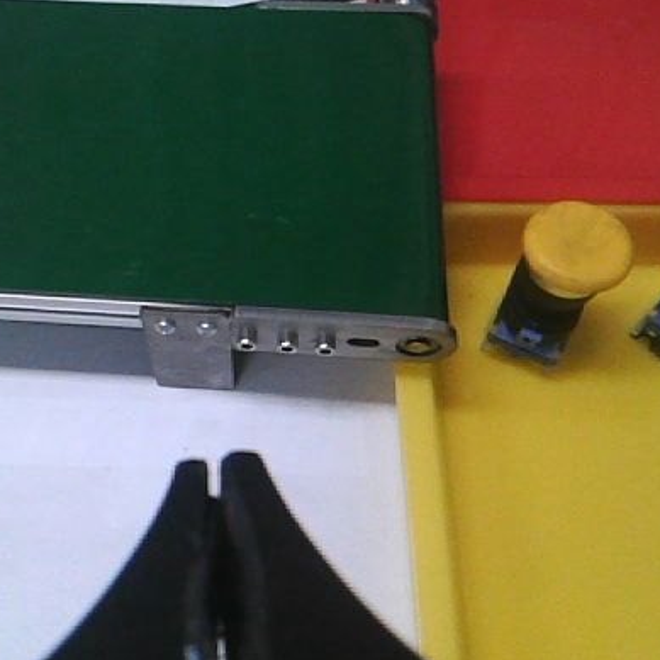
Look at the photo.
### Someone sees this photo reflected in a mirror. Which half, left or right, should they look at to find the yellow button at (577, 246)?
Left

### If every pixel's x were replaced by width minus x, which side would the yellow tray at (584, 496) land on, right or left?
Left

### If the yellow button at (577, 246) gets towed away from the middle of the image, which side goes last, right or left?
Left

